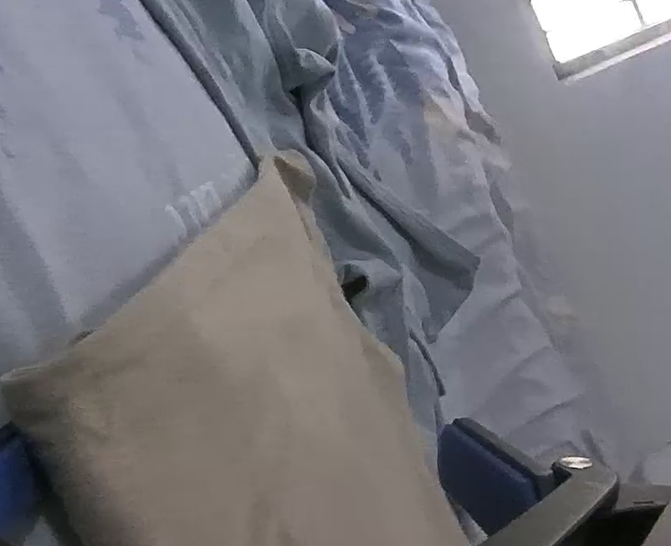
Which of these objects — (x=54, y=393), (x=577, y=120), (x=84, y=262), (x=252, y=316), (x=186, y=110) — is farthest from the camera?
(x=577, y=120)

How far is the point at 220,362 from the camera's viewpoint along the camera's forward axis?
192mm

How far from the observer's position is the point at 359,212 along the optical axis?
0.518 metres

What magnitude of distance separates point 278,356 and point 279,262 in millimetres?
69

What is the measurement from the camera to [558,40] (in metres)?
1.471

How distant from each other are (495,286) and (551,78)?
2.119 feet

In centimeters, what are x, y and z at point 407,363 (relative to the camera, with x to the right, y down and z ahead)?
(6.5, 8.0, 55.3)

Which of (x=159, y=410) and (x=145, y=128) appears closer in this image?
(x=159, y=410)

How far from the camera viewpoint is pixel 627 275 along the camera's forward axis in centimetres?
154.3

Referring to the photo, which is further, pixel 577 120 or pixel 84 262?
pixel 577 120

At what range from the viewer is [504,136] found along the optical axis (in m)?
1.452

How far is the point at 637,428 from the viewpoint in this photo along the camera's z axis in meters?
1.677

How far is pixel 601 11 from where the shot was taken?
1.458m

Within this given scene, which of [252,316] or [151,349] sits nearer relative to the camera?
[151,349]

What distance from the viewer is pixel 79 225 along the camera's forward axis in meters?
0.178

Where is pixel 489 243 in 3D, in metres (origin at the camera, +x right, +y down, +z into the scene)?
(0.270, -0.051, 1.071)

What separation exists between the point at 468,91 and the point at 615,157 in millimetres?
501

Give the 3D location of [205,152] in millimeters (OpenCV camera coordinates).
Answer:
(-65, -61, 309)

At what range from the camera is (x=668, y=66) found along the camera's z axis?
1.372 meters

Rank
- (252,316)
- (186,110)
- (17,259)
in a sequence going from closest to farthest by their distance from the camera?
(17,259), (252,316), (186,110)

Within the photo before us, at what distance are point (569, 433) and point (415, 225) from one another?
0.648m

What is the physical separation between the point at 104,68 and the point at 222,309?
4.52 inches

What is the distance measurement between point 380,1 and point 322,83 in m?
0.546
